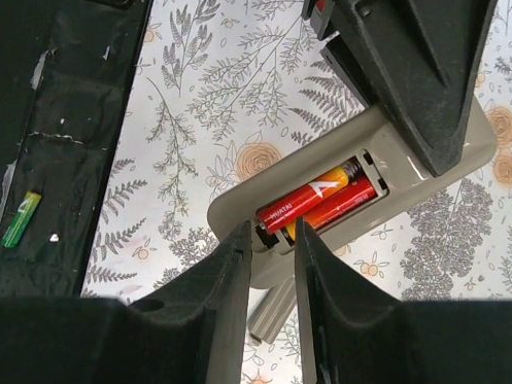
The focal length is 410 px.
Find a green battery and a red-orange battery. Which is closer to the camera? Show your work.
Green battery: at (27, 207), depth ~ 29.8 cm
Red-orange battery: at (295, 204), depth ~ 17.3 cm
Comparison: 17.3 < 29.8
Closer to the camera: red-orange battery
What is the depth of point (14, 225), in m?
0.29
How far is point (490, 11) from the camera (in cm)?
15.4
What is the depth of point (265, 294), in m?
0.34
